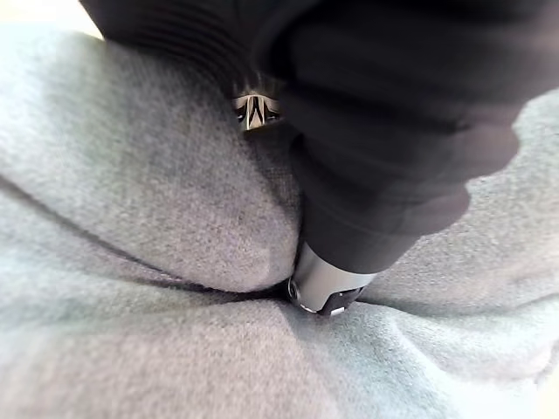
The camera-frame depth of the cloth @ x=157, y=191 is 2.8 inches.
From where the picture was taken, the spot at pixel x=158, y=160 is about 2.8 inches away.
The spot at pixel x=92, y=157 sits 2.6 inches from the camera.
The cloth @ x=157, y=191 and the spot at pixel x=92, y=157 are 0.7 inches apart.
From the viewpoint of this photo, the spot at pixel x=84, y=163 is 2.6 inches away.
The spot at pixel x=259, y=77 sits 2.7 inches from the camera.
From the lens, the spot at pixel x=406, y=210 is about 2.4 inches away.
